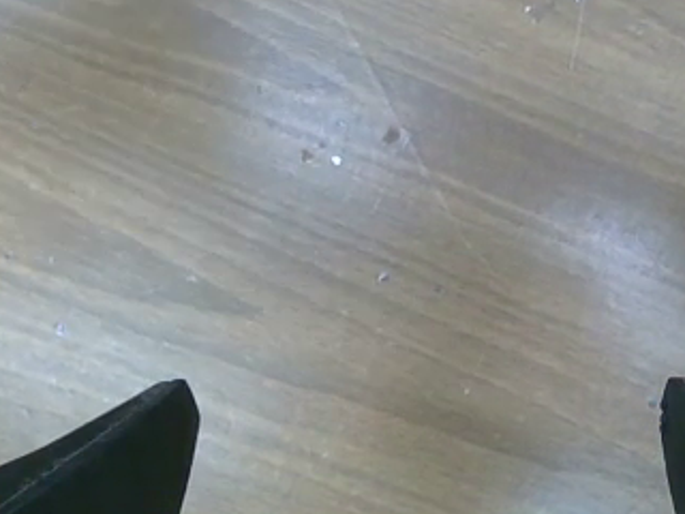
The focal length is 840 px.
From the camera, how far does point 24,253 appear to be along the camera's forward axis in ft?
0.918

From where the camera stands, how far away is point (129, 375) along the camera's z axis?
0.902ft

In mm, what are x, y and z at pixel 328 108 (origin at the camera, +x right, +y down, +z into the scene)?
(-4, -45, 260)

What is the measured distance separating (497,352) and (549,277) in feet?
0.091

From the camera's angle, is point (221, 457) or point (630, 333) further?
point (221, 457)

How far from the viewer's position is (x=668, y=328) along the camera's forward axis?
0.796 feet

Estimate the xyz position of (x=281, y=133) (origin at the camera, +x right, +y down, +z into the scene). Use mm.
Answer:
(-18, -37, 263)

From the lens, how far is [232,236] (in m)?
0.267

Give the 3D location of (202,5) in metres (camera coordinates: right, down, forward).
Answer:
(-0.042, -0.076, 0.266)

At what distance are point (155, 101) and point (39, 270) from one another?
6.5 cm

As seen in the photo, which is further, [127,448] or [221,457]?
[221,457]

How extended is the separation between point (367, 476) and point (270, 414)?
3.6cm

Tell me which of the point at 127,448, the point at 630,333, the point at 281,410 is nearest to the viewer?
the point at 127,448

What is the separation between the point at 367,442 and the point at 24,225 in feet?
0.418

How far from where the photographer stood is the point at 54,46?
10.84 inches

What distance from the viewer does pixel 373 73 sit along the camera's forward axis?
0.257m

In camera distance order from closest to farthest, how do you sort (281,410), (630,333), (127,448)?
(127,448) < (630,333) < (281,410)

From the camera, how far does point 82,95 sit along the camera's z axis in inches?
10.80

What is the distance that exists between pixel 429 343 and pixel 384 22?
0.098m

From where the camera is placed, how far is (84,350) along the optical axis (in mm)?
277

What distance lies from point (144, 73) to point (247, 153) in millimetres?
40

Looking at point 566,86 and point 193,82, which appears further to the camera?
point 193,82

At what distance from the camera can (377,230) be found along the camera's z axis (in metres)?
0.258
